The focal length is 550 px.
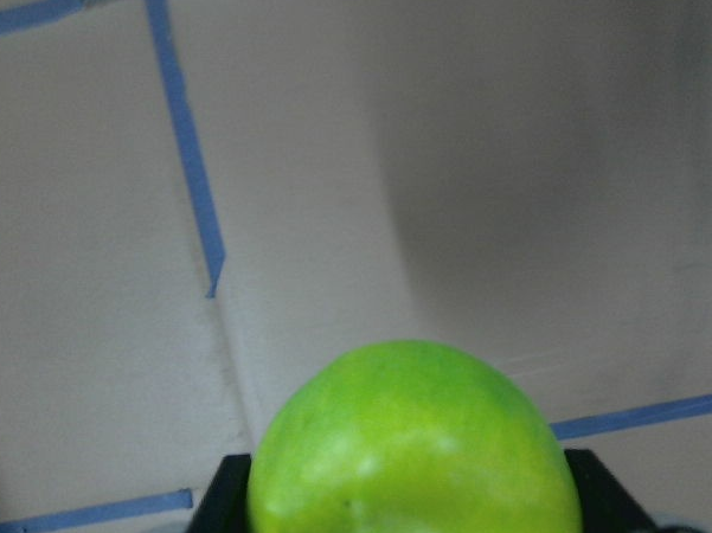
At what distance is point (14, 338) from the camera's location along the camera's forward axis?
0.892 feet

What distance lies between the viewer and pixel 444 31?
0.772ft

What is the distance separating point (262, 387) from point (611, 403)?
16.9 cm

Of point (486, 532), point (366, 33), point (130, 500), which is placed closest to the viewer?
point (486, 532)

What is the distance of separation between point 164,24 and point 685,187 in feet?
0.787

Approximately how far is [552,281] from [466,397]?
13.1 cm

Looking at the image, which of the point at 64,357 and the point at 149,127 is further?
the point at 64,357

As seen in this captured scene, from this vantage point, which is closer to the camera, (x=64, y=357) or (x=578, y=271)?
(x=578, y=271)

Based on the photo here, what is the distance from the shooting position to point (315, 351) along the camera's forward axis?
265mm

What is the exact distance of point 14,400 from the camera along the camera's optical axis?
10.95 inches

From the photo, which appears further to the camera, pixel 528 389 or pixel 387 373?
pixel 528 389

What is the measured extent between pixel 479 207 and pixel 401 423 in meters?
0.135

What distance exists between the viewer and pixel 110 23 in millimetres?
241

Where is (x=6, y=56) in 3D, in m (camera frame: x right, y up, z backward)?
(-0.155, 0.093, -0.246)

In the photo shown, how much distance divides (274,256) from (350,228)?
0.124 feet

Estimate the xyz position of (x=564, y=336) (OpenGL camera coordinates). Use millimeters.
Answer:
(98, -33, -258)

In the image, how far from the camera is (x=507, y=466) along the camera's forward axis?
135mm

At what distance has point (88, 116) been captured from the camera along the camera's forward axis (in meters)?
0.249

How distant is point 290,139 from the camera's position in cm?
24.7

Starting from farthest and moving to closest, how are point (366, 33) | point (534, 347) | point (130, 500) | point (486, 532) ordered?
1. point (130, 500)
2. point (534, 347)
3. point (366, 33)
4. point (486, 532)

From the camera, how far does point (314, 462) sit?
140 mm

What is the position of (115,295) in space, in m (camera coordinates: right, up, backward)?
(-0.115, -0.014, -0.265)

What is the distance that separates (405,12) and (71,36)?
0.146 meters
